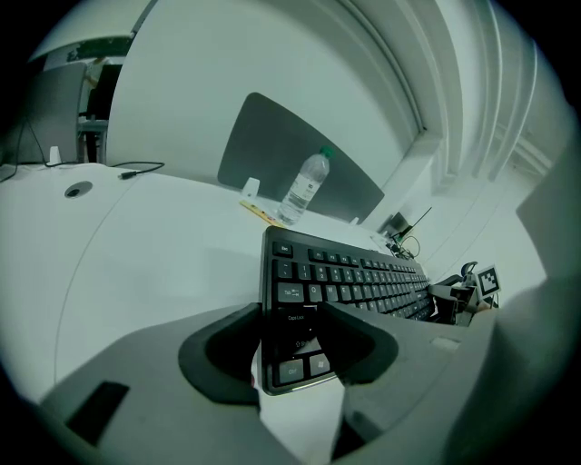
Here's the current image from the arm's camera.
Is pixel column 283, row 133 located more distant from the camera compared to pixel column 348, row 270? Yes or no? Yes
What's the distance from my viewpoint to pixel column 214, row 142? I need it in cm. Around 42.7 cm
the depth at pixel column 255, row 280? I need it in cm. Around 19.9 cm
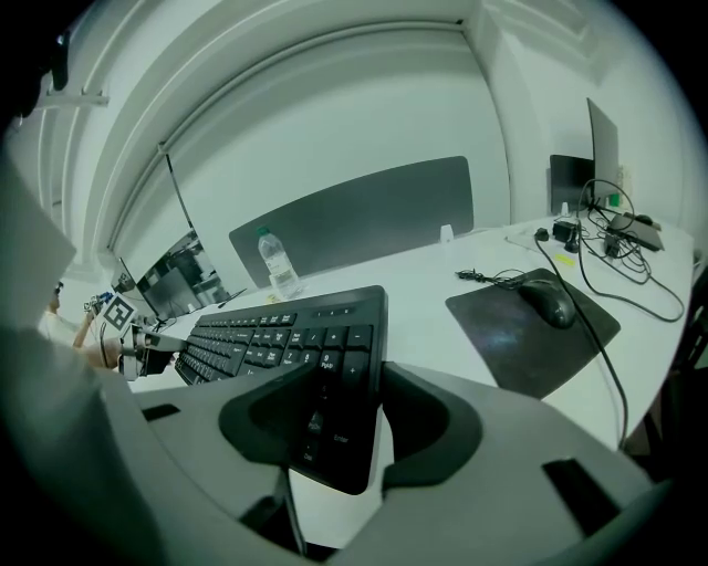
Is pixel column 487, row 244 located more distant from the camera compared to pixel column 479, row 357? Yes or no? Yes
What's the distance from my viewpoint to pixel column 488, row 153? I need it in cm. Around 52.7 cm
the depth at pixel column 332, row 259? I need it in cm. Around 52.8 cm
